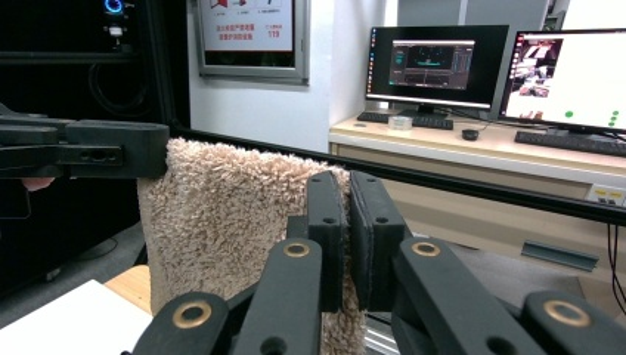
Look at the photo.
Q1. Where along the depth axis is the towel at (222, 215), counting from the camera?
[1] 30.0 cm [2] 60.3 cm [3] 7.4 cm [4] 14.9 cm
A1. 4

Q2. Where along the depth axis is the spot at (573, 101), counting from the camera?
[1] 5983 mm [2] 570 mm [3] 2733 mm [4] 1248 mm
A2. 4

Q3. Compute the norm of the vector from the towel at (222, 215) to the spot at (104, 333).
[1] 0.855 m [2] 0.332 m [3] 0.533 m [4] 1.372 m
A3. 3

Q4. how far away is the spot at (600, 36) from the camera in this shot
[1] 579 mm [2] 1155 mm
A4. 2

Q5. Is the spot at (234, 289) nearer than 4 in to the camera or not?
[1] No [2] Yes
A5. 1

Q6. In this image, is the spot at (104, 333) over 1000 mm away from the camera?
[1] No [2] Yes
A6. 1

